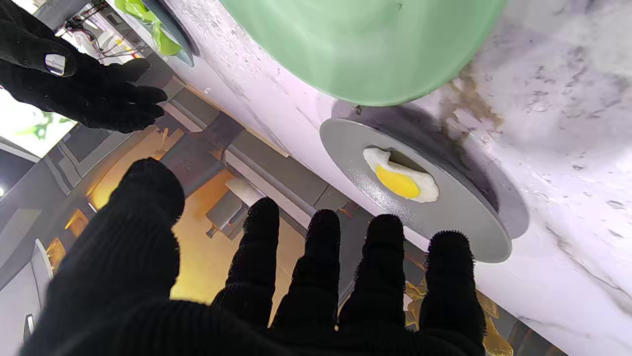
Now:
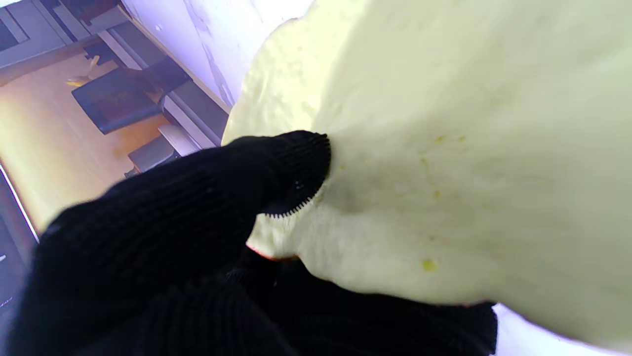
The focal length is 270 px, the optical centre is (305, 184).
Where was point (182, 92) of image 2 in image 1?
[239, 144]
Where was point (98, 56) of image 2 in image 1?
[167, 128]
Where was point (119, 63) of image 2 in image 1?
[183, 129]
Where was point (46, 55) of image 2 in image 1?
[130, 138]
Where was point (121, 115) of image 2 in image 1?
[194, 178]
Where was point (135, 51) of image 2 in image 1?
[193, 115]
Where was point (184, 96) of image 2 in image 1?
[241, 147]
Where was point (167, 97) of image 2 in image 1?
[227, 151]
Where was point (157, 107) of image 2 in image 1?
[220, 163]
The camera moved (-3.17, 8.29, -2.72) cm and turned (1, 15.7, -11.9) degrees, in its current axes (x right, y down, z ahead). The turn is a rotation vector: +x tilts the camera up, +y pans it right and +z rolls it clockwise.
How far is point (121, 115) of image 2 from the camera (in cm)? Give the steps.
Match in image 1: (194, 178)
Lens distortion: small
Corrected for the turn = (194, 178) rotated by (-1, -15.7, 11.9) degrees = (99, 147)
Disparity in y = 147 - 115 = 32 px
Pixels from centre = 147 - 184 = -37 px
Depth = (focal length * move down - pixels from centre * move ahead) / disparity = (270 * 8.29 - (-37) * (-2.72)) / 32 = (2238.3 - 100.64) / 32 = 2137.66 / 32 = 66.8 cm
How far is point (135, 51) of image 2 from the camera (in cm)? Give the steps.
Match in image 1: (193, 115)
Lens distortion: small
Corrected for the turn = (193, 115) rotated by (-1, -15.7, 11.9) degrees = (114, 76)
Disparity in y = 76 - 51 = 25 px
Pixels from centre = 76 - 184 = -108 px
Depth = (focal length * move down - pixels from centre * move ahead) / disparity = (270 * 8.29 - (-108) * (-2.72)) / 25 = (2238.3 - 293.76) / 25 = 1944.54 / 25 = 77.8 cm
